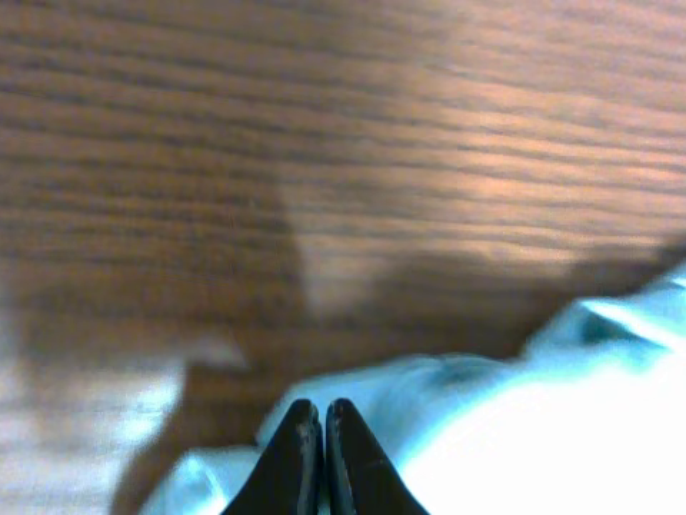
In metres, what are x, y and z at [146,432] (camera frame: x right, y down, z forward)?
(-0.046, 0.041, 0.106)

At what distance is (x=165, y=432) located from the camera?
10.7 cm

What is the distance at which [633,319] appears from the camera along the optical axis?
0.13 meters

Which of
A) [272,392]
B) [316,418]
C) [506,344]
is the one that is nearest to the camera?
[316,418]

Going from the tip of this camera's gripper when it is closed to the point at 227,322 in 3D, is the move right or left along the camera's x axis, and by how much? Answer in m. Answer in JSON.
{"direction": "left", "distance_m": 0.022}

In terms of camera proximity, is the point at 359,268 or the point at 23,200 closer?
the point at 23,200

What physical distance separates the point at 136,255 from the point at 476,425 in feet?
0.28

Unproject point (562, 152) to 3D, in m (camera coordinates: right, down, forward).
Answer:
(0.063, -0.030, 0.135)

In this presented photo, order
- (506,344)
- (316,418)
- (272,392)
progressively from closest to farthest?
(316,418)
(272,392)
(506,344)

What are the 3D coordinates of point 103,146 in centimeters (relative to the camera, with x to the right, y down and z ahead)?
(-4.9, -2.3, 9.3)

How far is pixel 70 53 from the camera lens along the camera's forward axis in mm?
88

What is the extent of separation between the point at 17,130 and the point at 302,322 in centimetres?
7.3

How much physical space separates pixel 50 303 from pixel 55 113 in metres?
0.04

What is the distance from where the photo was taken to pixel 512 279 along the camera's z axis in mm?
136

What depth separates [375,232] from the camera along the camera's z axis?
0.388 feet

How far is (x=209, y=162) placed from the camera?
101 millimetres

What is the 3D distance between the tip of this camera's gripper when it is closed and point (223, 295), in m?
0.04

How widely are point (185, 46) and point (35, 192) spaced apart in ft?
0.14

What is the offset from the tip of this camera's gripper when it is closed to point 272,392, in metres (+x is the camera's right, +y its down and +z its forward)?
(-0.013, 0.000, 0.020)

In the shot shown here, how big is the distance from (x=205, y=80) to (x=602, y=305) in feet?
0.40

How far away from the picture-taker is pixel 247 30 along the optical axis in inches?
3.92

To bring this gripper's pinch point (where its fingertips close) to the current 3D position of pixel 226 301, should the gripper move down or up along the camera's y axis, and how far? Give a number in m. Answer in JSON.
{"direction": "up", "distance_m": 0.024}

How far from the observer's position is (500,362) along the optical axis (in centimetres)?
13.4

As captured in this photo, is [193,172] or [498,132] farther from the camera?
[498,132]

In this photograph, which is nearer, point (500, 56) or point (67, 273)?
point (67, 273)

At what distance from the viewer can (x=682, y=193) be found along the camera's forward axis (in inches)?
6.11
